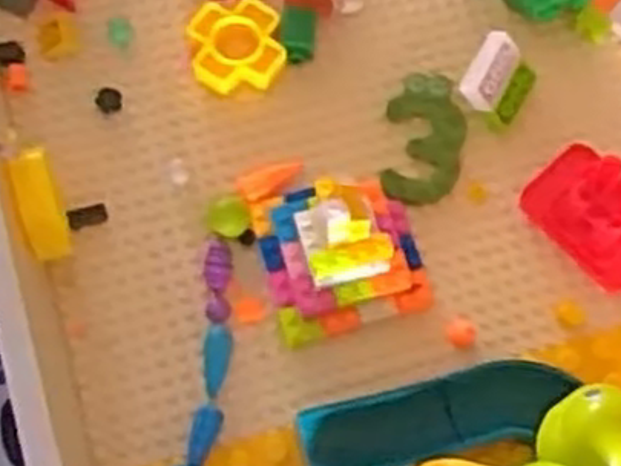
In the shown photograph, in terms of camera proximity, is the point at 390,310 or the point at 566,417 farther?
the point at 390,310

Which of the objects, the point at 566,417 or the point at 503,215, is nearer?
the point at 566,417

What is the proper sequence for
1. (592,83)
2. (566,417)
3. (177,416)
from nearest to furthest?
(566,417) < (177,416) < (592,83)

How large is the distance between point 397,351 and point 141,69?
173 mm

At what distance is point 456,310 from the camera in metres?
0.48

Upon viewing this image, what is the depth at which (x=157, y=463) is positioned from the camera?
1.534 feet

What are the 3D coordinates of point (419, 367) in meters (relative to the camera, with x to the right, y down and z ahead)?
(0.046, 0.057, 0.475)

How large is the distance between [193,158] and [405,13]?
123 mm

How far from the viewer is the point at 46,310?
1.579ft

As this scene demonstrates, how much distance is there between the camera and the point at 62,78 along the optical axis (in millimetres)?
517

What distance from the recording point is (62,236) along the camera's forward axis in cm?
47.2

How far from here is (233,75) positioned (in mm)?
509

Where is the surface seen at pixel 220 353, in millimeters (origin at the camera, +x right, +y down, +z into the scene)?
(-38, 51, 474)

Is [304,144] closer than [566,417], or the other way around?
[566,417]

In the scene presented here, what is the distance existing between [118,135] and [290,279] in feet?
0.35

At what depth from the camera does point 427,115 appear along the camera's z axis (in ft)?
1.67

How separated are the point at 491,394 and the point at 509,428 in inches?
0.61

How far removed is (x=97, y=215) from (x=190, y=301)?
0.189 feet

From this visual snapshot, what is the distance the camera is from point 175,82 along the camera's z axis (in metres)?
0.52

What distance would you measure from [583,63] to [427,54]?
0.07 meters

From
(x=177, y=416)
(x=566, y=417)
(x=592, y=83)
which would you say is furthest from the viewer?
(x=592, y=83)

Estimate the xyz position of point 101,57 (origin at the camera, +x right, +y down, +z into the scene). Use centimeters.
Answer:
(-9.4, -7.9, 51.9)

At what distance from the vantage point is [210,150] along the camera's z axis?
508mm
